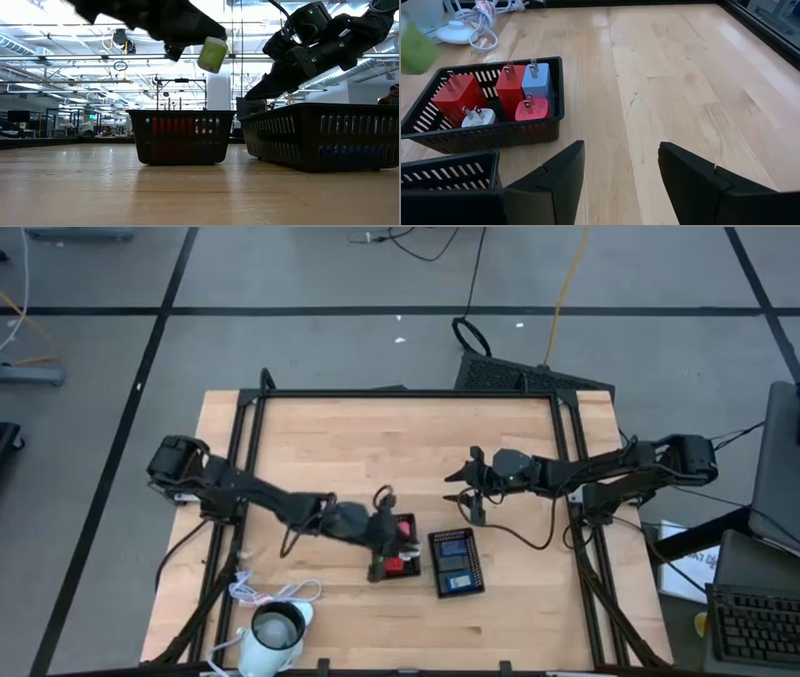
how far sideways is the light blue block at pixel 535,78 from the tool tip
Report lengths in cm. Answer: 8.6 to the left
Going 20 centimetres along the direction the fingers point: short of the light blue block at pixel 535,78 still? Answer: no
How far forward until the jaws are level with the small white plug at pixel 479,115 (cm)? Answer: 10.3
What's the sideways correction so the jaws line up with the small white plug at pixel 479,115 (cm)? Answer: 14.2 to the left
